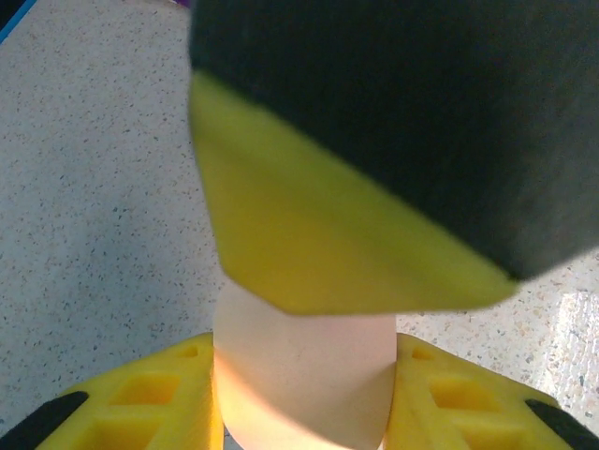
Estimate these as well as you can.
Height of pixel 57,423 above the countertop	20 centimetres.
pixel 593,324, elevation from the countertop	0 centimetres.
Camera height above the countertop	25 centimetres.
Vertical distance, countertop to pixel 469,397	18 centimetres.
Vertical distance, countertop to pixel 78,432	20 centimetres.
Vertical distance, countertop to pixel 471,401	18 centimetres.
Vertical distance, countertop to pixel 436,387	18 centimetres.
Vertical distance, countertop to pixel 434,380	18 centimetres.
